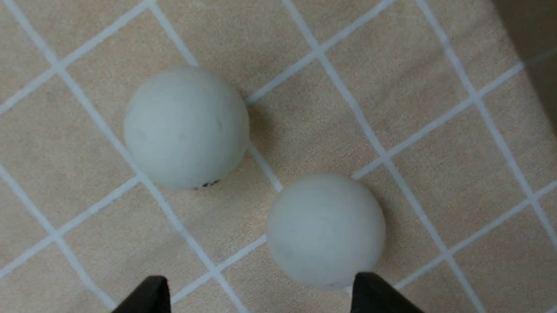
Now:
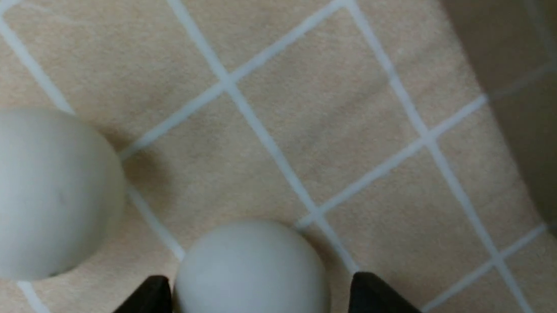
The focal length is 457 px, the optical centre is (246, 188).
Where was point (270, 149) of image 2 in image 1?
[349, 104]
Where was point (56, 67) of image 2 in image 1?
[194, 40]
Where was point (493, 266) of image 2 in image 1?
[529, 204]
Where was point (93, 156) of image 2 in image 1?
[234, 98]
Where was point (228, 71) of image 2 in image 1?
[319, 43]
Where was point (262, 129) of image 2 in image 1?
[344, 89]
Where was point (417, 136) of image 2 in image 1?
[467, 95]
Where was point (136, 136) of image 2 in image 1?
[249, 93]
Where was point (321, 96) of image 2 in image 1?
[391, 62]
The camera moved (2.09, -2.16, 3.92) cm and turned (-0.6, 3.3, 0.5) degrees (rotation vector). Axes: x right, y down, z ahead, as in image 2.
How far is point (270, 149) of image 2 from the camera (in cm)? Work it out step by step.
Same point in image 1: (349, 104)
Lens distortion: small
With the camera's turn undone = (349, 104) rotated by (0.6, -3.3, -0.5) degrees = (321, 99)
Disparity in x = 321 - 270 = 51 px
Pixels from centre = 321 - 246 = 75 px
Depth = (focal length * move right - pixels from centre * move ahead) / disparity = (457 * 2.09 - 75 * 3.92) / 51 = (955.13 - 294) / 51 = 661.13 / 51 = 13.0 cm
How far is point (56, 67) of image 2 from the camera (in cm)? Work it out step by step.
Same point in image 1: (194, 40)
Lens distortion: small
With the camera's turn undone = (194, 40) rotated by (0.6, -3.3, -0.5) degrees = (166, 34)
Disparity in x = 166 - 56 = 110 px
Pixels from centre = 166 - 246 = -80 px
Depth = (focal length * move right - pixels from centre * move ahead) / disparity = (457 * 2.09 - (-80) * 3.92) / 110 = (955.13 - (-313.6)) / 110 = 1268.73 / 110 = 11.5 cm
